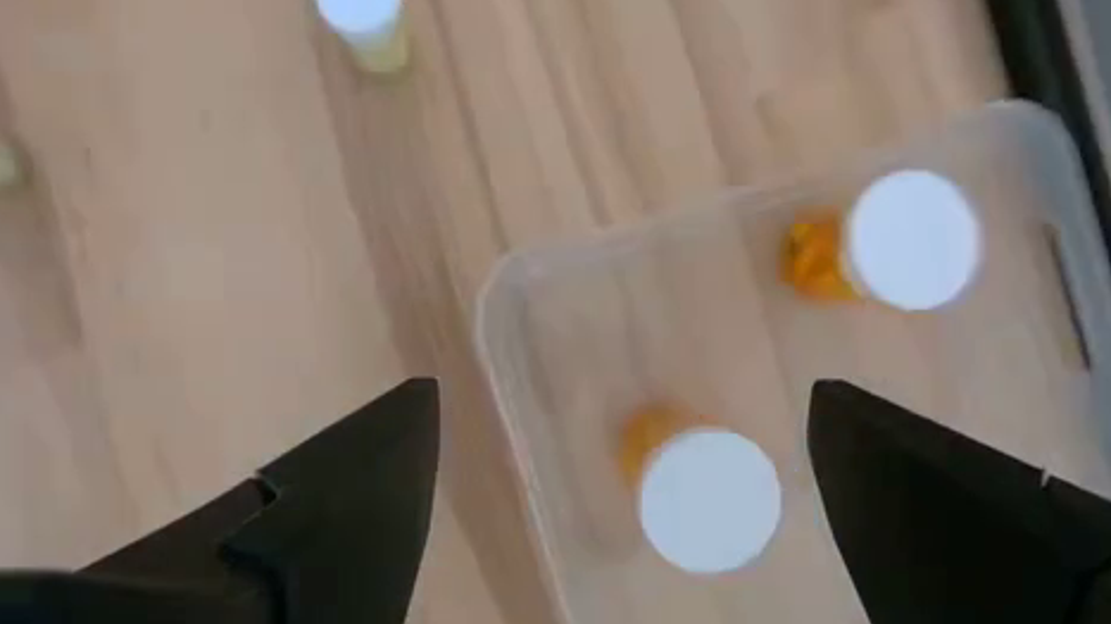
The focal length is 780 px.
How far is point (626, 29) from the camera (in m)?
0.312
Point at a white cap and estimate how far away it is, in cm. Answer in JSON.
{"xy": [712, 494], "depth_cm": 24.1}
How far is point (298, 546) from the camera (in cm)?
6.2
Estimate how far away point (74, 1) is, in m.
0.291
